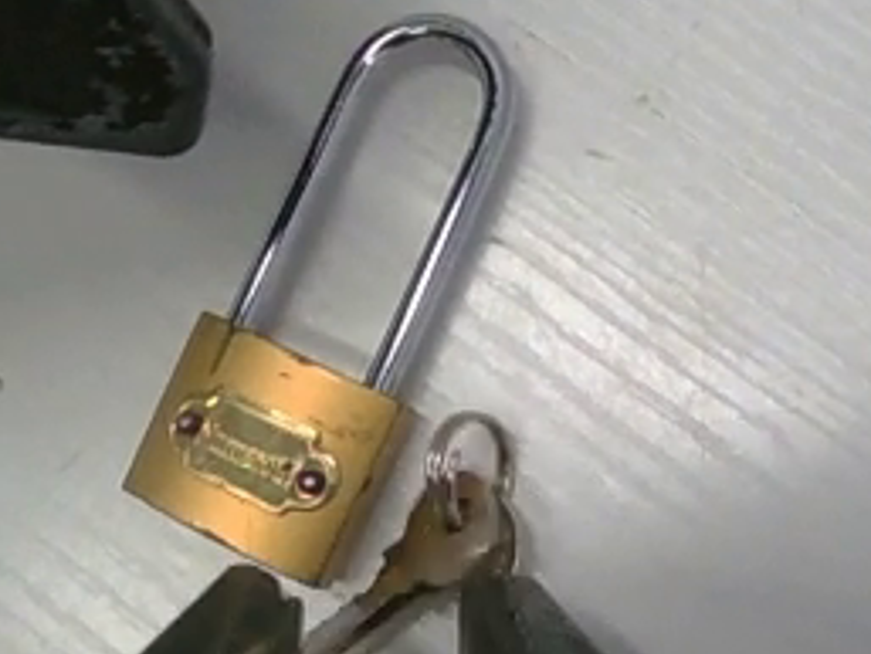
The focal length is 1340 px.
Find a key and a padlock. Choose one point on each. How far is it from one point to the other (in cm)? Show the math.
Key: at (432, 560), depth ≈ 16.8 cm
Padlock: at (266, 445), depth ≈ 16.6 cm
Difference in the image plane ≈ 2.5 cm
Depth difference = 16.8 - 16.6 = 0.2 cm
Straight-line distance = sqrt(difference in the image plane^2 + depth difference^2) = sqrt(2.5^2 + 0.2^2) = 2.5 cm
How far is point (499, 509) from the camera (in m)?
0.166
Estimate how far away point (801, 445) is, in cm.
16.1
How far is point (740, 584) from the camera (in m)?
0.161
